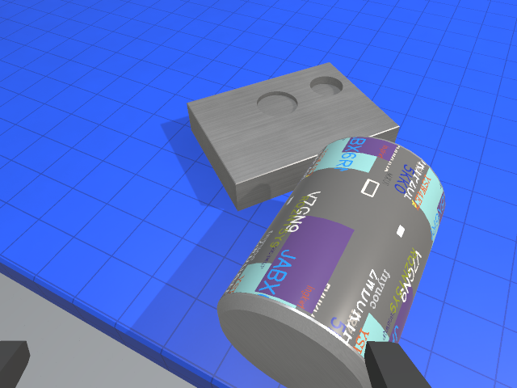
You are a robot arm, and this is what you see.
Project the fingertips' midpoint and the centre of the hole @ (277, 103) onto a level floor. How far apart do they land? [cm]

21.3

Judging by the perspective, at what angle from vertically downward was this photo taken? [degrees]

41

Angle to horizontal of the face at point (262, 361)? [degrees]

90

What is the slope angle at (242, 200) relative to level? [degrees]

90

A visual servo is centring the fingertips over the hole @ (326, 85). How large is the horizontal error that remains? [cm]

24.2

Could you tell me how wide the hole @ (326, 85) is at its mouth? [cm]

2.5

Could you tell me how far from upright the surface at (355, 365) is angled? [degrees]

31

